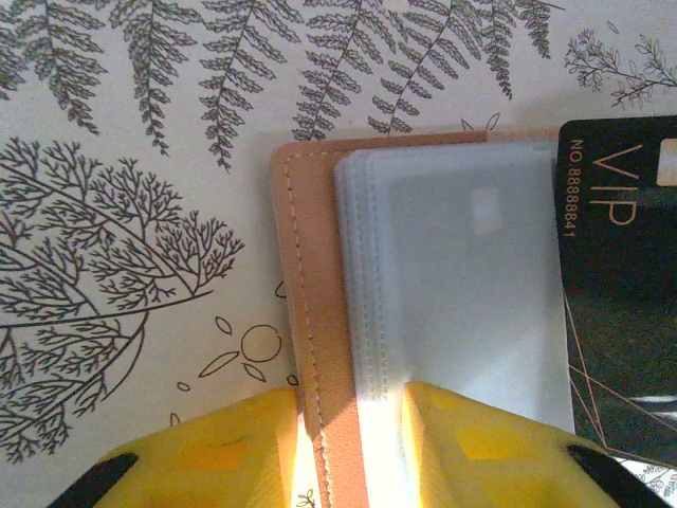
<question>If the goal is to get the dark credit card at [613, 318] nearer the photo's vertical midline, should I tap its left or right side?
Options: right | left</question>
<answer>right</answer>
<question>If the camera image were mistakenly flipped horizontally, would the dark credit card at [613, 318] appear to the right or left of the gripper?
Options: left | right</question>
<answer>left</answer>
